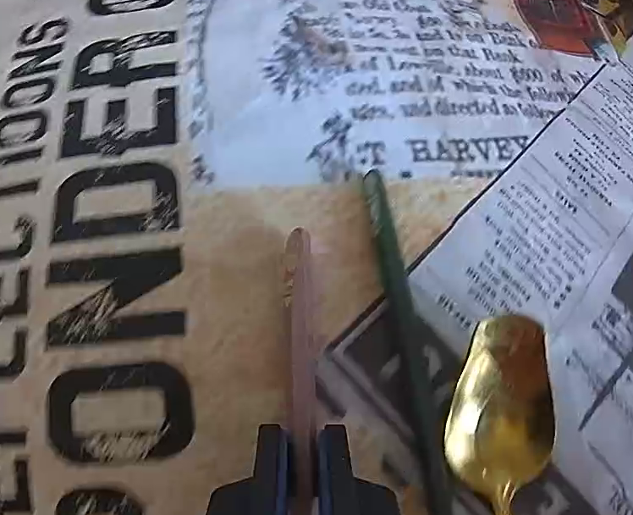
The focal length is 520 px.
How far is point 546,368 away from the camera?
0.122 m

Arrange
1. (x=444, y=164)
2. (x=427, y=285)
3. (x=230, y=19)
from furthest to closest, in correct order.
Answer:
(x=230, y=19) > (x=444, y=164) > (x=427, y=285)

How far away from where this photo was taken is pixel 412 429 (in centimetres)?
12.8

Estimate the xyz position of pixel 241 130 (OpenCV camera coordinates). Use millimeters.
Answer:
(-24, -42, 166)

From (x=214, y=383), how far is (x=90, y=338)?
3.6cm

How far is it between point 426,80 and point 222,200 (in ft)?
0.295

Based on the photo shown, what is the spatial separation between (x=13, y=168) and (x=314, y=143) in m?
0.101

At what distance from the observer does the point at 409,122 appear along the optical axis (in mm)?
176

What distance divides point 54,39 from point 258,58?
3.41 inches

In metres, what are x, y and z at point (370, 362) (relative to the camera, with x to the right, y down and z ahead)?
(0.014, 0.027, 0.135)

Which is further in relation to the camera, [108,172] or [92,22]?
[92,22]

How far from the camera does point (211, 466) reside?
119mm

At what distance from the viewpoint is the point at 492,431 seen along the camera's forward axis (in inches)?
4.69

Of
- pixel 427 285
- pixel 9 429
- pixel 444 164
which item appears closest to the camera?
pixel 9 429

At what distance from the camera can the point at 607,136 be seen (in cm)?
18.7

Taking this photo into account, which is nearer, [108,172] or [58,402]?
[58,402]

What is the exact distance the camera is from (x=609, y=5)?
0.242 metres

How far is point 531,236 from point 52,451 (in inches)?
6.11

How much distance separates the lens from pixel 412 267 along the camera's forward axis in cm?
14.9

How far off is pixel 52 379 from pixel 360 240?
0.311 ft

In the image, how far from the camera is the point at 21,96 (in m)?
0.166

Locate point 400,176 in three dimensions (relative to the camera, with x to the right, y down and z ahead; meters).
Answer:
(0.027, -0.026, 0.164)
